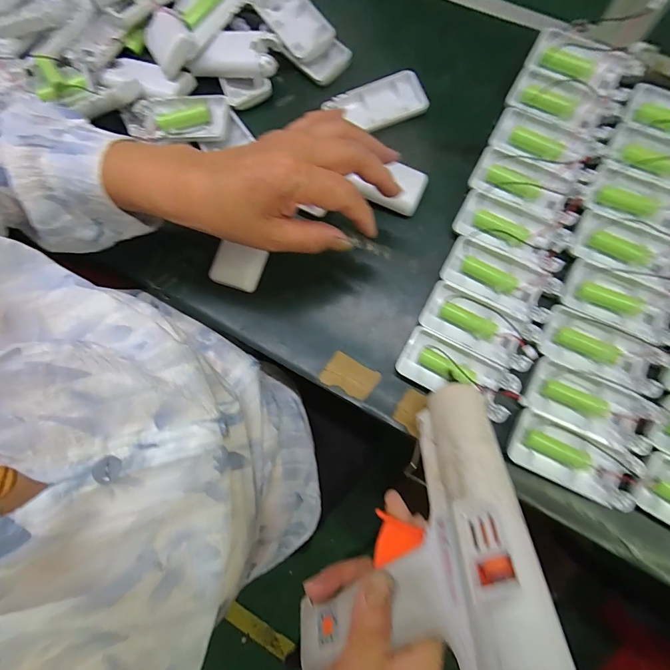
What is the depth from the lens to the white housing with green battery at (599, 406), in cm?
30.3
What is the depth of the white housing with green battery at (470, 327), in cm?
32.5
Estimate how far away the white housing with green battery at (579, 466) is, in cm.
29.6
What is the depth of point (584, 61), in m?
0.350
